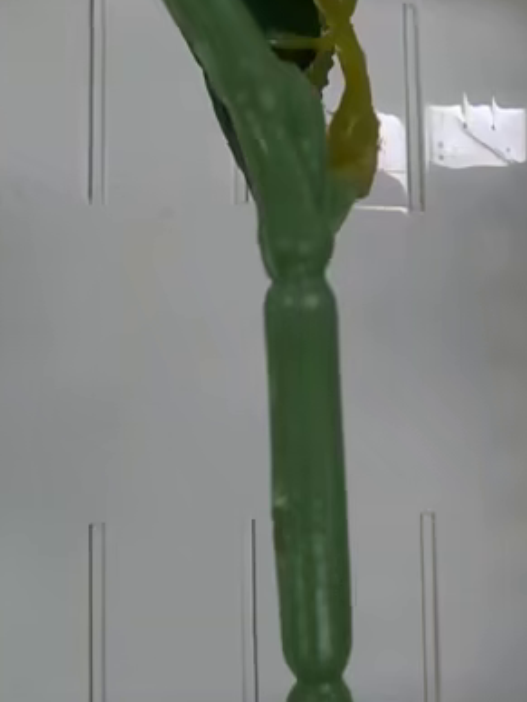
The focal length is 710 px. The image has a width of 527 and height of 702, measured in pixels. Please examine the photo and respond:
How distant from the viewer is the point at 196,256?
237 millimetres

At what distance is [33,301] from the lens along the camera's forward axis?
0.768ft

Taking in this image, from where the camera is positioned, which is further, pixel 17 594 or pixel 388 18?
pixel 388 18

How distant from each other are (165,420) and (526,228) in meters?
0.142

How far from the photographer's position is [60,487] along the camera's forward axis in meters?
0.227

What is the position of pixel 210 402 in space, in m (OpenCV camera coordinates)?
(-0.017, 0.017, 0.232)

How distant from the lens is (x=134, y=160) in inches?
9.46

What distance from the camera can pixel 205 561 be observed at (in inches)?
8.91

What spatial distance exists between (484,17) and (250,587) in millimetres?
217

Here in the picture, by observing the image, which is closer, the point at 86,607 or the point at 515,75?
the point at 86,607

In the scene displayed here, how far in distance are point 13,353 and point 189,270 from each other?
0.062m

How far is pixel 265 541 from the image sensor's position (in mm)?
227

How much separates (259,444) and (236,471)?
0.012 metres

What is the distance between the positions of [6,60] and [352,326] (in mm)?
143

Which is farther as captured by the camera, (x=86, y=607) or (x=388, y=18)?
(x=388, y=18)

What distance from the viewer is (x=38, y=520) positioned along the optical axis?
0.225 meters

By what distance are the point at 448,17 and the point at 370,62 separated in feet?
0.115

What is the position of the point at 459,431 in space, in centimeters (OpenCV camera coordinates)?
(6.7, 2.8, 23.8)

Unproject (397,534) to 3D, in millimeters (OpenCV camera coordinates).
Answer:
(45, 61, 232)

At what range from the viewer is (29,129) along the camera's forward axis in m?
0.239

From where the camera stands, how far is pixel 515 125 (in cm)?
25.3
